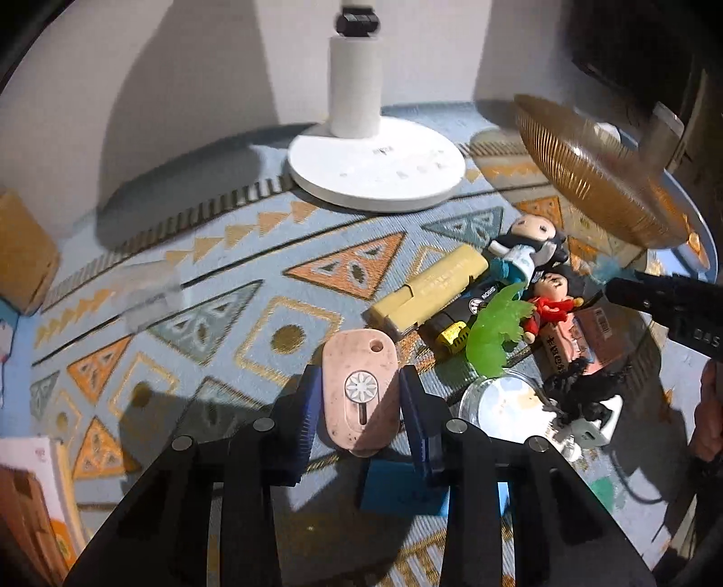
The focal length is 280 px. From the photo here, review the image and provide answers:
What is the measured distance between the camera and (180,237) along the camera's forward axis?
184mm

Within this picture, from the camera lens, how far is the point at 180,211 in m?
0.200

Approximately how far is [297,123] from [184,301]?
23.1 centimetres

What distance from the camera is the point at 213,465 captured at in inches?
2.40

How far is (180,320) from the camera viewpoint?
0.483ft

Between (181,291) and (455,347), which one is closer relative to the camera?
(455,347)

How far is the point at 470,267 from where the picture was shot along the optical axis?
0.514 ft

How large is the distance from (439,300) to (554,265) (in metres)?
0.082

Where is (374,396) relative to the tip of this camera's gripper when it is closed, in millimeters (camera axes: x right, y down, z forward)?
(7, 6, -16)

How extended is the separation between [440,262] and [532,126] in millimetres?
180

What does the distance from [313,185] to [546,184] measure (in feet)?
0.834

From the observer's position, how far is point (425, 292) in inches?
5.76

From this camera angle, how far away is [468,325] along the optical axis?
0.450 feet

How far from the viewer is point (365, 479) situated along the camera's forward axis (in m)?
0.108

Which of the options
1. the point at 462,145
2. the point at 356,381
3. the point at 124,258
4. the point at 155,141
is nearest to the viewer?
the point at 356,381

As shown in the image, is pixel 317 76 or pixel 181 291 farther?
pixel 317 76

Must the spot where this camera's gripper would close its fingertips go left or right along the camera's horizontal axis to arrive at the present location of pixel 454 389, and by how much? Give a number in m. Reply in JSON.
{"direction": "right", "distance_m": 0.050}

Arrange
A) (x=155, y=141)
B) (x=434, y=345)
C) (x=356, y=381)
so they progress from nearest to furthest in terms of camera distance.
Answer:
(x=356, y=381), (x=434, y=345), (x=155, y=141)

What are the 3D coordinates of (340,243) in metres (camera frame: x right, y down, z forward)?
(-0.011, -0.038, 0.180)

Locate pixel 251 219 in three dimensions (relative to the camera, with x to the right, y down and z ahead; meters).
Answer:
(-0.080, -0.062, 0.192)

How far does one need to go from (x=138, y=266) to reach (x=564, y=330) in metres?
0.298

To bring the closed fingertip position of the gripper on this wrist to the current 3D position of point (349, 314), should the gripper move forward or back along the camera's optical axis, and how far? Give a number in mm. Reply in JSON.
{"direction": "forward", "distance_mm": 22}

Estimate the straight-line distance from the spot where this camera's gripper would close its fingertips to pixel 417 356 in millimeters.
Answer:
33

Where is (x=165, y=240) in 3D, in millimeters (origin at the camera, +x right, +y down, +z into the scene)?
(-157, -49, 183)

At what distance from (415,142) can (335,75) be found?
9.7 centimetres

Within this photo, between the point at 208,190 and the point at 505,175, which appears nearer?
the point at 208,190

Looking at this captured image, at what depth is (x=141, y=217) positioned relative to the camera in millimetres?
199
